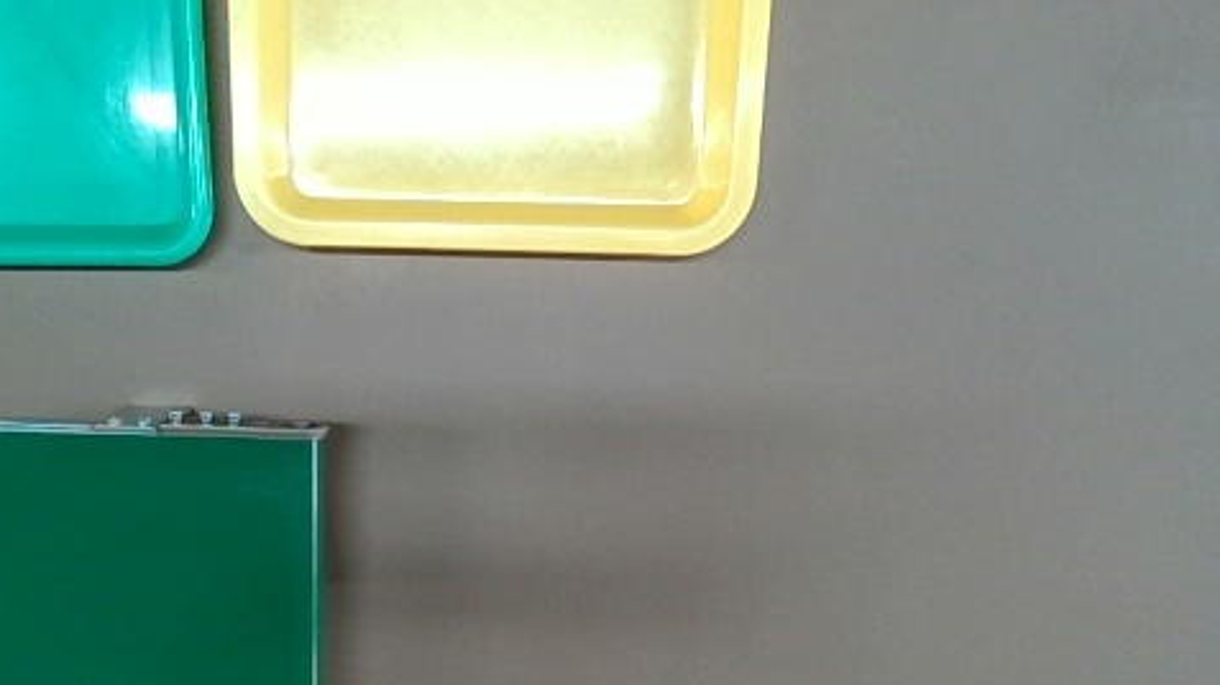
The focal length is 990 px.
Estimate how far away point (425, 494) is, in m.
0.563
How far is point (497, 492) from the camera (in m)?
0.562
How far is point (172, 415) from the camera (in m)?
0.507
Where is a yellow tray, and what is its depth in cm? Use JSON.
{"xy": [502, 54], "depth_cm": 51.2}
